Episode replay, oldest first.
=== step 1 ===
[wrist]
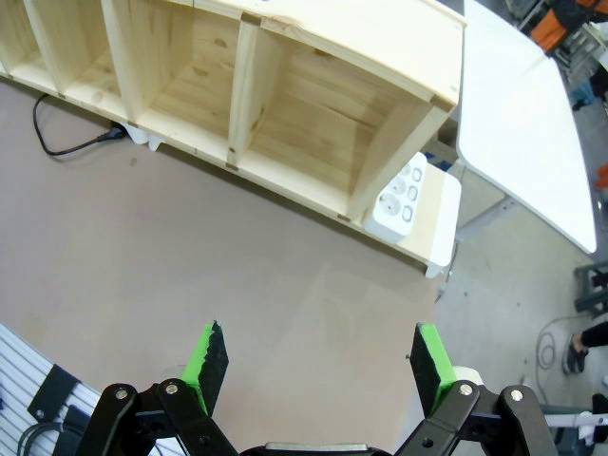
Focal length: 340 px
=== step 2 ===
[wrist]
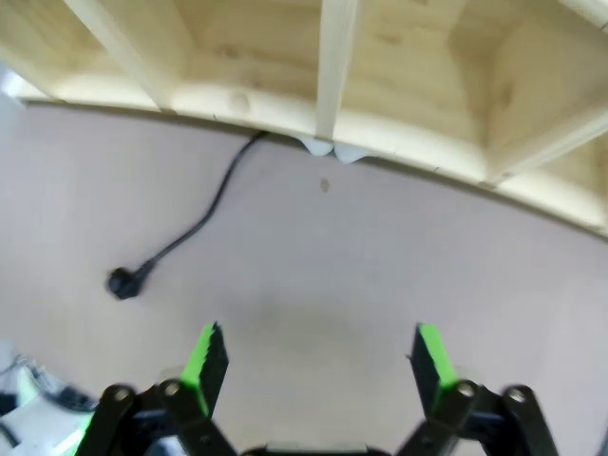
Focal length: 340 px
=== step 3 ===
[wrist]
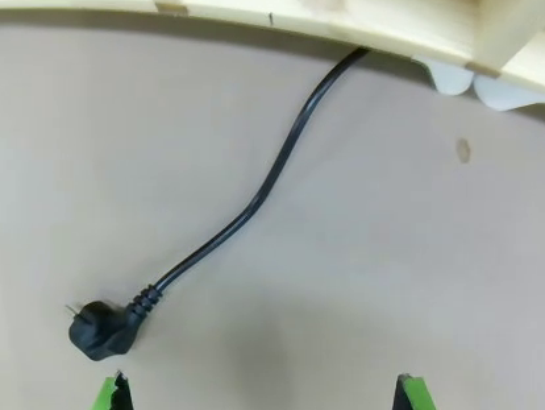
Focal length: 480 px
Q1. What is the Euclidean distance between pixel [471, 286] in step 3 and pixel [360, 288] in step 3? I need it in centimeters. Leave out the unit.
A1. 7.7

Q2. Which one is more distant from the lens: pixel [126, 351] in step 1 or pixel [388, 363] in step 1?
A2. pixel [388, 363] in step 1

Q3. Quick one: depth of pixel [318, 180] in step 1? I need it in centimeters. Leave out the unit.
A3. 53.5

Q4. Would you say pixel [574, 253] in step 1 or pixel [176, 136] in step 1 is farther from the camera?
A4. pixel [574, 253] in step 1

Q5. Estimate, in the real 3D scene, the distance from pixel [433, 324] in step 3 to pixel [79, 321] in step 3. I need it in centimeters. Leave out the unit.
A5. 23.5

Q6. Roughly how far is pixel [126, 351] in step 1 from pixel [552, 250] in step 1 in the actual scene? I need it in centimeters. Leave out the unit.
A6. 258.5

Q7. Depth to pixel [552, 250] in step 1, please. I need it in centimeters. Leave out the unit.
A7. 202.0

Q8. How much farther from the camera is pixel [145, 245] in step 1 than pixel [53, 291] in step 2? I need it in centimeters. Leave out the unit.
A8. 10.1

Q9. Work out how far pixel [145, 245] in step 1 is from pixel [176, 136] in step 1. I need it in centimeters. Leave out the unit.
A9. 17.9

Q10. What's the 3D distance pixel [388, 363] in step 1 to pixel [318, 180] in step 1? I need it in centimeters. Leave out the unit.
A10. 31.9

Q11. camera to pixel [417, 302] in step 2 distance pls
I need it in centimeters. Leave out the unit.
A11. 39.0

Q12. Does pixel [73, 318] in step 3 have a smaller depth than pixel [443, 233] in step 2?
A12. Yep

